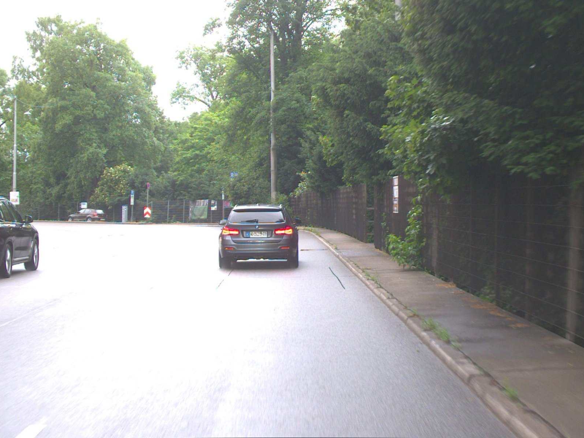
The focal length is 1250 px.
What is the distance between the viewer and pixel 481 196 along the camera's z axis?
18.1 meters

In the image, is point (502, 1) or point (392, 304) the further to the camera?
point (392, 304)

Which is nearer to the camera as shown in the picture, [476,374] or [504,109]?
[476,374]

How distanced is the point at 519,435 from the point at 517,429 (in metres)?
0.10

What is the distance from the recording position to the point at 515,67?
1190 centimetres

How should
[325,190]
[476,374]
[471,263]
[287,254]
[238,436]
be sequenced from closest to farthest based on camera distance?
[238,436] → [476,374] → [471,263] → [287,254] → [325,190]

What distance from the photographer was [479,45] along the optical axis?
38.9ft

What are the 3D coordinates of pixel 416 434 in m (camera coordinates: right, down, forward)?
(0.82, 1.41, 8.26)

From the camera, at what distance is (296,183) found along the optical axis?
75919mm

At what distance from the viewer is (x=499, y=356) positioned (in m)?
11.2

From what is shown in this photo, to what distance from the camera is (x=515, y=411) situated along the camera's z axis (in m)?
8.44

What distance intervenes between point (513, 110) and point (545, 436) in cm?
479

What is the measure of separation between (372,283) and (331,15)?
5575 cm

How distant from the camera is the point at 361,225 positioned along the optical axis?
156 feet

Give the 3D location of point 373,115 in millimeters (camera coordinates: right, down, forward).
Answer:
(2040, -2587, 31338)

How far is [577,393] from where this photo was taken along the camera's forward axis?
9015 millimetres

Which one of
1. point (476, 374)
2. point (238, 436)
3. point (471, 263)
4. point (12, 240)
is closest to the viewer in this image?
point (238, 436)

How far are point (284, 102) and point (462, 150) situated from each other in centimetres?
6098

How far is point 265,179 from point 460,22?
68.0m

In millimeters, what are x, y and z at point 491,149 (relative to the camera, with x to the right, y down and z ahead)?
(2348, -807, 14710)

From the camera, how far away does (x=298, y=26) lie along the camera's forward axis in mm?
79330

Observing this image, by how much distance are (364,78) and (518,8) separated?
20.4 m

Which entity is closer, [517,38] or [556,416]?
[556,416]
